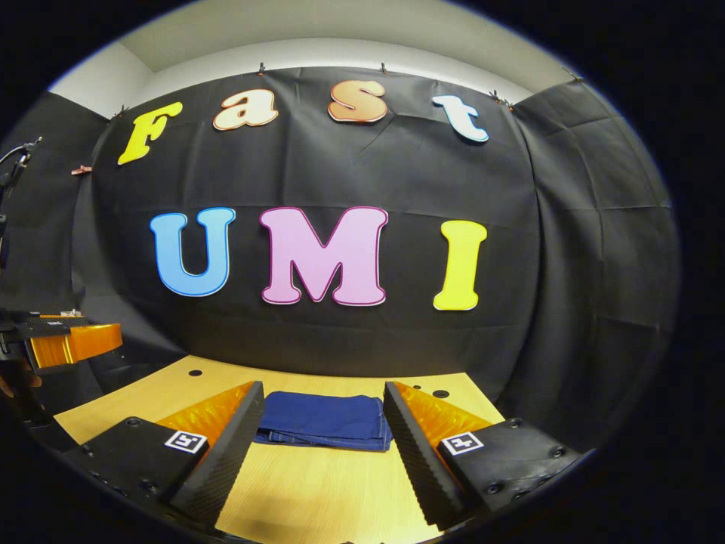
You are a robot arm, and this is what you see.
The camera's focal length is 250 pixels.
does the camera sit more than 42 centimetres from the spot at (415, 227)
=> yes
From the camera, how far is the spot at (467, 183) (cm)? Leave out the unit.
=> 68
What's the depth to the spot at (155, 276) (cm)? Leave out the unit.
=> 64
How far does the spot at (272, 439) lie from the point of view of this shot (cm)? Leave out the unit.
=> 40
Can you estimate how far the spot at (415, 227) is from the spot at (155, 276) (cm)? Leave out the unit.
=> 92
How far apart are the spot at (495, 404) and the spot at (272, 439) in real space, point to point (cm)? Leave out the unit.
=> 87
